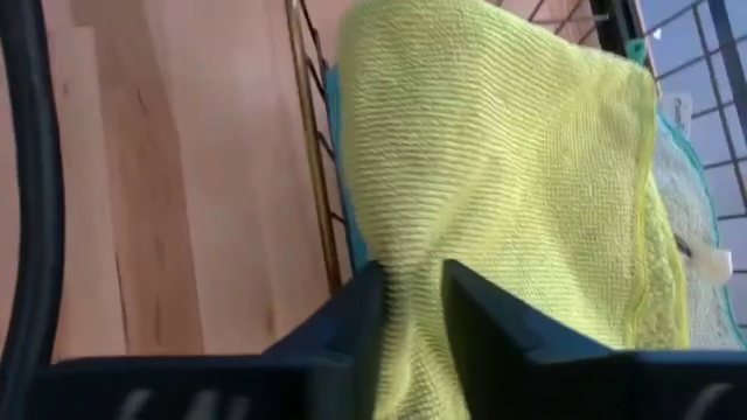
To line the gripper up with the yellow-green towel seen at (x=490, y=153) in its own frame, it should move 2.5 centimeters right and 3.0 centimeters up.
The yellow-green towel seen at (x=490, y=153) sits 4.7 centimeters from the gripper's fingertips.
